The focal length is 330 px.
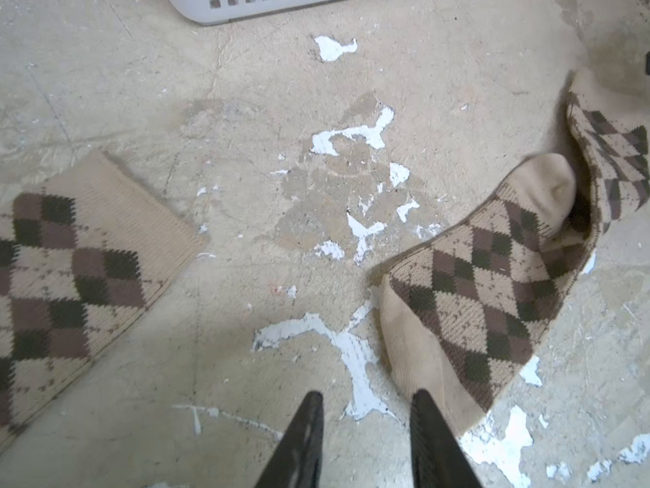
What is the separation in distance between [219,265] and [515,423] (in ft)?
0.552

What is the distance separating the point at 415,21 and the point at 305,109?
0.123 metres

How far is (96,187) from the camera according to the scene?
6.76 inches

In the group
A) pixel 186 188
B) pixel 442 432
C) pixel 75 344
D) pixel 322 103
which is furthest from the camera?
pixel 322 103

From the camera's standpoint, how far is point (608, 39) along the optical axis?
0.269m

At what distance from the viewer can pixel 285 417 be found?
0.505 feet

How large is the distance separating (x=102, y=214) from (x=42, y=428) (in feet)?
0.271

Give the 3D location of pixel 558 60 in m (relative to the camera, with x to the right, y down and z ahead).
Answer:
(0.201, -0.148, 0.250)

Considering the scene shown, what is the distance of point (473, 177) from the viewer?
8.01 inches

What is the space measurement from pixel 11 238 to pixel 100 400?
7.8 centimetres

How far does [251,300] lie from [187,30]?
16.3cm

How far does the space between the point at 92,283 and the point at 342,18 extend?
8.48 inches

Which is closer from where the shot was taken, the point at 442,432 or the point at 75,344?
the point at 442,432

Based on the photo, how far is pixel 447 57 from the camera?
234mm

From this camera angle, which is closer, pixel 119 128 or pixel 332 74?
pixel 119 128

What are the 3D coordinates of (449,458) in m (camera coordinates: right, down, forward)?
(0.027, 0.042, 0.068)

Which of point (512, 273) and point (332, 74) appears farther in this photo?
point (332, 74)

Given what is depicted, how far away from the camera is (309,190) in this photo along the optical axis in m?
0.188

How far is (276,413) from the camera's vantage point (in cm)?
15.4

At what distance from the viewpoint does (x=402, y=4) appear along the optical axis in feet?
0.802

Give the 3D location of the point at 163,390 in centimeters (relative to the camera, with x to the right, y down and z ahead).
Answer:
(-6.7, 5.8, 15.4)

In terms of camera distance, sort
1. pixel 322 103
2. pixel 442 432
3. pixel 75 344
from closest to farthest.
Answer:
pixel 442 432 < pixel 75 344 < pixel 322 103

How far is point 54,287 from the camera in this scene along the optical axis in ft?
0.523
